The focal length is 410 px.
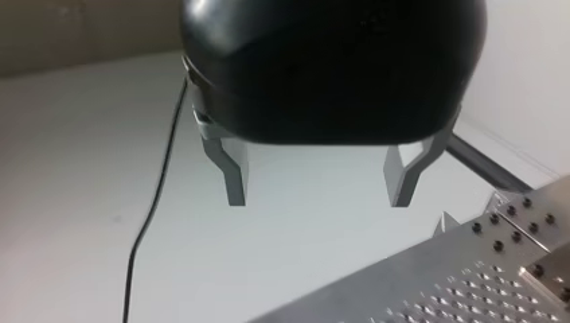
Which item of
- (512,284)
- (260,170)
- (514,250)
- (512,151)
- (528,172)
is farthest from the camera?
(512,151)

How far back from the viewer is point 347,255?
1.379 feet

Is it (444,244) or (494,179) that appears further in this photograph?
(494,179)

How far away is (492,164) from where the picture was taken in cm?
59.9

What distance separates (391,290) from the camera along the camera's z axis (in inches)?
15.29

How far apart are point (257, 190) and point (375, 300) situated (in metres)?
0.190

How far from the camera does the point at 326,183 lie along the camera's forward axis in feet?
1.669

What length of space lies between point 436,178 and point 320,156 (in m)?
0.165

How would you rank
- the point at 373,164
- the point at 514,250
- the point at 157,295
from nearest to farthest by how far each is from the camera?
the point at 157,295, the point at 514,250, the point at 373,164

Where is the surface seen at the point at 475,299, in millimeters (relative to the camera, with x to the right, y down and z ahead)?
(175, 118, 386)

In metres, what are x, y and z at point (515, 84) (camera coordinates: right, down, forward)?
(0.370, -0.147, 0.671)

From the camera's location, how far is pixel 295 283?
1.278ft

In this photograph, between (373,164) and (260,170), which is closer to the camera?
(260,170)

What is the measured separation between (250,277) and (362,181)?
20.6 cm

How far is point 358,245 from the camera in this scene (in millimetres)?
432

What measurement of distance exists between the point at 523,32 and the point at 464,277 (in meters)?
0.452

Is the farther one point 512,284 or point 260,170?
point 260,170

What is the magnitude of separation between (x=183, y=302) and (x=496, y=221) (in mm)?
350

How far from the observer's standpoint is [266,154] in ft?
1.813

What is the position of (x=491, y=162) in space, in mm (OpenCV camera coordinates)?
(297, -18, 603)

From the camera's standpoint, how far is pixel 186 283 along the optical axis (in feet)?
1.259

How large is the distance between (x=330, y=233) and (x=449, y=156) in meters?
0.281

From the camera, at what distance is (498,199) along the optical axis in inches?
20.62
